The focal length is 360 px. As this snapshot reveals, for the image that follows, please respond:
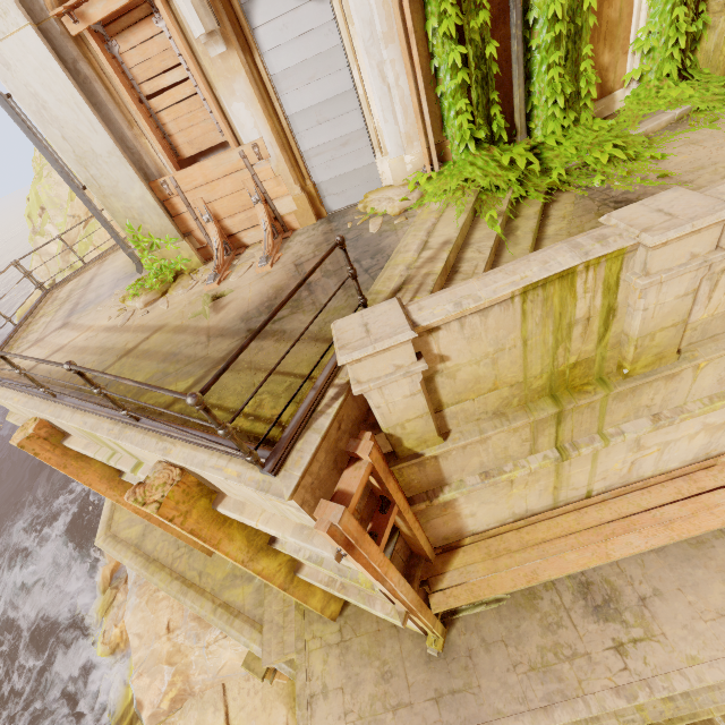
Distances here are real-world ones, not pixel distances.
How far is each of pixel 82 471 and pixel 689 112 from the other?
40.0ft

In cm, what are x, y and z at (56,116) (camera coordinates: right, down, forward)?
(-473, -380, 559)

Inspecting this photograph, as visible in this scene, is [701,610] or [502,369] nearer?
[502,369]

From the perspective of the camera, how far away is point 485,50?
544 cm

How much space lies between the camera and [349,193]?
6785 mm

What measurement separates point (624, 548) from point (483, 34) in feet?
24.1

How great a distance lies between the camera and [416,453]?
148 inches

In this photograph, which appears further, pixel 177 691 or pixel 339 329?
pixel 177 691

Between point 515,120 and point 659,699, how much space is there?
8983 mm

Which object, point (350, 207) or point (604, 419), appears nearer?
point (604, 419)

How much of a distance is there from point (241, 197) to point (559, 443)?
6.42 m

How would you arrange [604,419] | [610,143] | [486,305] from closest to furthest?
1. [486,305]
2. [604,419]
3. [610,143]

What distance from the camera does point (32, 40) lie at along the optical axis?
500 centimetres

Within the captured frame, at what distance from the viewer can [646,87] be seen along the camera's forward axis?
650cm

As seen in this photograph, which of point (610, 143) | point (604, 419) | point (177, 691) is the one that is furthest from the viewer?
point (177, 691)

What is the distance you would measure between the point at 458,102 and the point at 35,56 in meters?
6.10

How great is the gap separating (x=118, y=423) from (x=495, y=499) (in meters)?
4.73

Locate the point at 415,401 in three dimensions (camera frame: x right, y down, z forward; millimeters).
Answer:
(474, 352, 3262)

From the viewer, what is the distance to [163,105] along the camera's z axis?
19.2 feet

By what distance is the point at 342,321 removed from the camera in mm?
3098

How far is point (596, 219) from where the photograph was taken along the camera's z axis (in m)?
4.97

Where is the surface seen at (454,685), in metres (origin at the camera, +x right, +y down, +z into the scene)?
(1.41, 4.93, 5.53)

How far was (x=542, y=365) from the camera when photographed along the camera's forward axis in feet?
11.2
